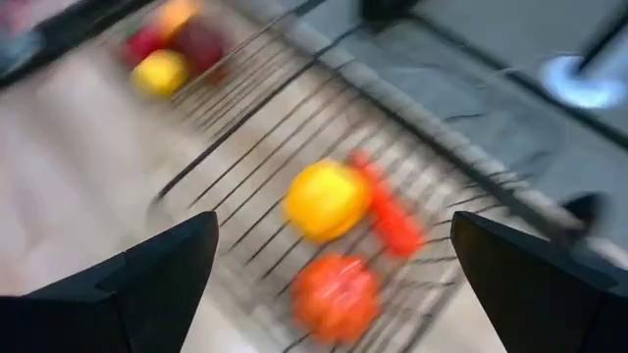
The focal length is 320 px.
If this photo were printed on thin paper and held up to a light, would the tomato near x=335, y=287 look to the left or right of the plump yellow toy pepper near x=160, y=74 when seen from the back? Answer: Left.
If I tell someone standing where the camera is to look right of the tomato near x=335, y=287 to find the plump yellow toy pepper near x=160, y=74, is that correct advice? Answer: No.
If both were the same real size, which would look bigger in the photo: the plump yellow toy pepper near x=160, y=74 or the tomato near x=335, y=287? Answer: The tomato.
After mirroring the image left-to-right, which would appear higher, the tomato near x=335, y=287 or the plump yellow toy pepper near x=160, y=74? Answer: The plump yellow toy pepper.
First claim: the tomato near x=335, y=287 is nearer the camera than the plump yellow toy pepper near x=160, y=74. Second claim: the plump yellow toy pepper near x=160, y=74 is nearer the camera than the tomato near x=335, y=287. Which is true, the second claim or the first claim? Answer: The first claim.
